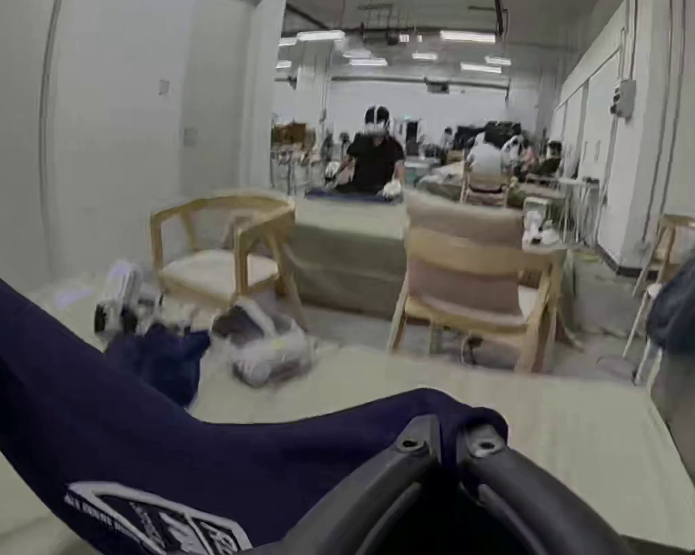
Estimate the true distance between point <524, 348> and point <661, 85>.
9.4 ft

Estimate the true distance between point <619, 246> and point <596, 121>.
7.4 ft

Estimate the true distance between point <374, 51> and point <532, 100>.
11.4 ft

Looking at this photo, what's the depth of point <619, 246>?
9.3 ft

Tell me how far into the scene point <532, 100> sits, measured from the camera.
21.6 ft

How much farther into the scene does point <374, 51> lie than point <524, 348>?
20.0 ft

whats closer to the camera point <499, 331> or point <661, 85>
point <499, 331>

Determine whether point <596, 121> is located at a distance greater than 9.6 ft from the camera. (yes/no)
yes

